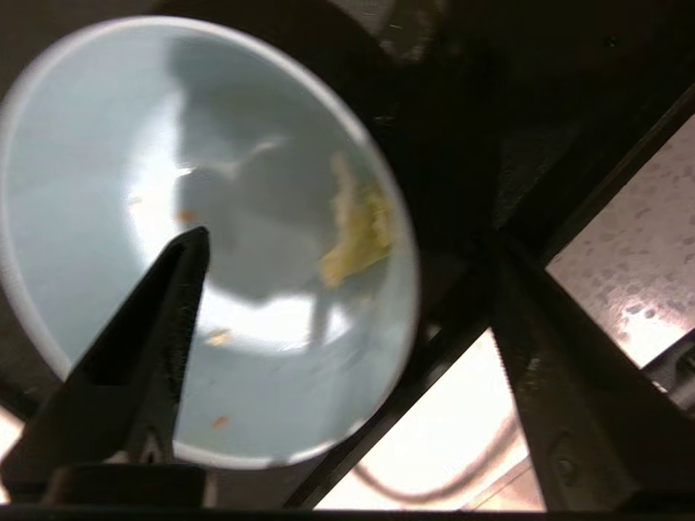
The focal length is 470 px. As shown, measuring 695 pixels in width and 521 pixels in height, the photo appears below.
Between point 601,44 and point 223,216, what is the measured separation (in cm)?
12.0

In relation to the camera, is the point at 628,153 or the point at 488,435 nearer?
the point at 628,153

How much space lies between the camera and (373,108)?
146mm

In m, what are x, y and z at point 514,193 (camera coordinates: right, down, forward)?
(0.050, -0.020, 0.147)

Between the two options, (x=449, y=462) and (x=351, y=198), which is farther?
(x=449, y=462)

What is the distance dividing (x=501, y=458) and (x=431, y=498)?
0.128 feet

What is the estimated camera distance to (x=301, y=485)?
0.672ft

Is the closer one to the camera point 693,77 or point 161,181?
point 693,77

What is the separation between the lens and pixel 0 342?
22.9 cm

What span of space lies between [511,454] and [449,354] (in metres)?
0.05

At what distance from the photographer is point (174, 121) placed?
0.460ft

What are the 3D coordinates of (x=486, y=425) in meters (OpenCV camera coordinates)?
(0.052, 0.062, 0.180)

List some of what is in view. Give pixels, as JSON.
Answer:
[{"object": "dish", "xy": [114, 145]}]

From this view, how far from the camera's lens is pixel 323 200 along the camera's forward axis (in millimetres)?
145

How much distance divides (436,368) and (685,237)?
0.09 metres

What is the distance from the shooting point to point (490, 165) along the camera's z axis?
5.71 inches

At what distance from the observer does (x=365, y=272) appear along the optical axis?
0.478 ft

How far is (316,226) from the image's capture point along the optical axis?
148mm
